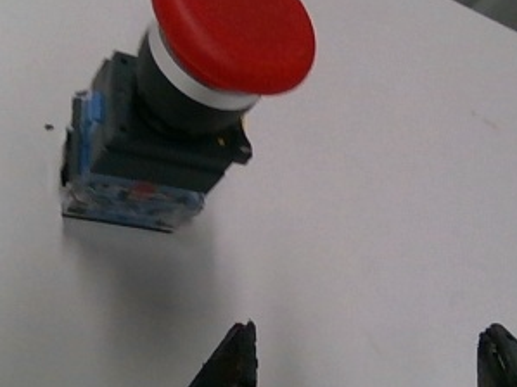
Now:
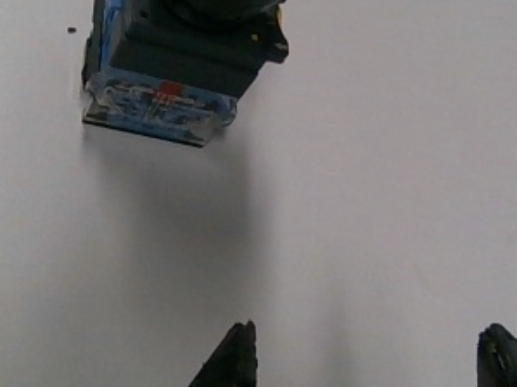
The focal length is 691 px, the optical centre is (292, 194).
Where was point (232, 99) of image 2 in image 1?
[200, 194]
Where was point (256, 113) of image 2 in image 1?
[219, 195]
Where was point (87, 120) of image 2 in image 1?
[66, 213]
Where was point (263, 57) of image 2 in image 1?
[229, 159]
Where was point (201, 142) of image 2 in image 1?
[171, 228]
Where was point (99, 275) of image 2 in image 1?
[81, 359]
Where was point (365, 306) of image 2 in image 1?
[322, 372]
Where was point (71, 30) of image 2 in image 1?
[49, 127]
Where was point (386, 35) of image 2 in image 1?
[335, 112]
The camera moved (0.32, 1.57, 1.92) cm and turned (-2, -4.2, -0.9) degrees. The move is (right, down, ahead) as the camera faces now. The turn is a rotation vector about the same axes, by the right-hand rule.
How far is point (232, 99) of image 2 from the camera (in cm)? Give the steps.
In image 1: (200, 194)
Lens distortion: small
Without the rotation = (200, 194) rotated by (2, 4.2, 0.9) degrees = (251, 169)
Parallax in y = 169 − 99 = 70 px
Pixels from centre = 169 − 194 = -25 px
Depth = (focal length × move down − pixels from centre × move ahead) ÷ parallax = (691 × 1.57 − (-25) × 1.92) ÷ 70 = (1084.87 − (-48)) ÷ 70 = 1132.87 ÷ 70 = 16.2 cm
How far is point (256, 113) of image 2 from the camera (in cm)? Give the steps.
In image 1: (219, 195)
Lens distortion: small
Without the rotation = (219, 195) rotated by (2, 4.2, 0.9) degrees = (270, 170)
Parallax in y = 170 − 113 = 57 px
Pixels from centre = 170 − 194 = -24 px
Depth = (focal length × move down − pixels from centre × move ahead) ÷ parallax = (691 × 1.57 − (-24) × 1.92) ÷ 57 = (1084.87 − (-46.08)) ÷ 57 = 1130.95 ÷ 57 = 19.8 cm
